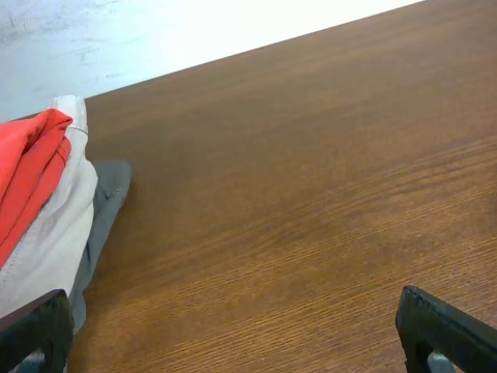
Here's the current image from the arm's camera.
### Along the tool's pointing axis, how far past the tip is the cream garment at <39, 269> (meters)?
About 0.109 m.

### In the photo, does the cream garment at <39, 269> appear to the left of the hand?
Yes.

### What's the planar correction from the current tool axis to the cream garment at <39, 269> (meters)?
0.135 m to the left and 0.079 m down.

